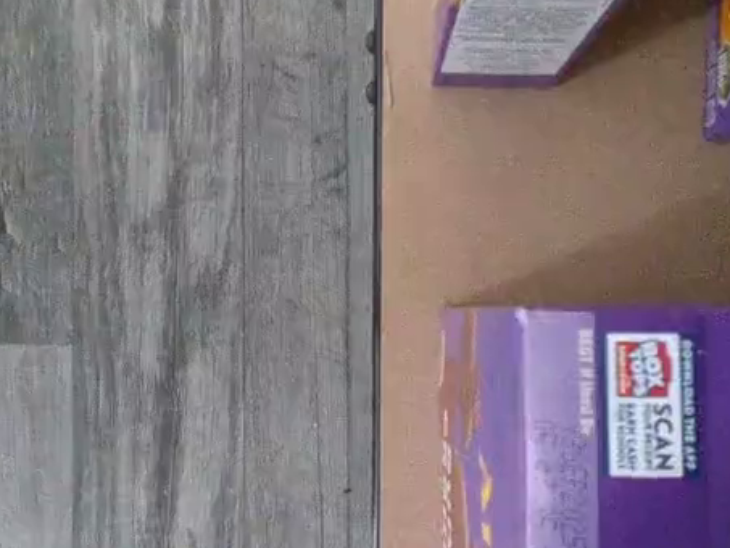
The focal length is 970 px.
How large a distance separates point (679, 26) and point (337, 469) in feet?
0.769

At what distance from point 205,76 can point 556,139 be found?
166 millimetres

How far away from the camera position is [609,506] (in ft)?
0.541

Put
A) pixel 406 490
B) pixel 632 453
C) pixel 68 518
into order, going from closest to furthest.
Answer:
pixel 632 453 < pixel 406 490 < pixel 68 518

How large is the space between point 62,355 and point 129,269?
48mm

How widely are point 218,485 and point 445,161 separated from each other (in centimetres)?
18.1

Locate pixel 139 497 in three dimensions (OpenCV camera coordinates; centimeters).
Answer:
(-10.1, 10.0, 43.7)

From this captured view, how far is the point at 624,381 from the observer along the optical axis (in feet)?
0.546

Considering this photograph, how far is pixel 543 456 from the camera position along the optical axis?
0.167 metres

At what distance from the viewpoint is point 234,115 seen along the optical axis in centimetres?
44.3

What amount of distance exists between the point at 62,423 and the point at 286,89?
180mm

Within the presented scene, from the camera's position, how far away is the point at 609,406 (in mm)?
166

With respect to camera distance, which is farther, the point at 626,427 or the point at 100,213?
the point at 100,213

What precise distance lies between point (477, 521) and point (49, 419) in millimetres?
265

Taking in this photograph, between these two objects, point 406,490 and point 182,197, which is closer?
point 406,490

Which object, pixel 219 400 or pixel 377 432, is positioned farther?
pixel 219 400

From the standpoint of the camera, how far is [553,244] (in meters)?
0.371

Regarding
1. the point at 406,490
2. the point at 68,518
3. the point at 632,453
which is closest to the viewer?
the point at 632,453

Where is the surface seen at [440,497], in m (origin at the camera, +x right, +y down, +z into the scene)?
(0.029, 0.085, 0.366)

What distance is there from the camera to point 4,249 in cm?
44.0

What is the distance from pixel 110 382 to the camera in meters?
0.438

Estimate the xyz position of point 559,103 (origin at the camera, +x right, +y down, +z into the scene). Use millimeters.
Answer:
(74, -65, 372)

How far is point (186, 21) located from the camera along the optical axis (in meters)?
0.444
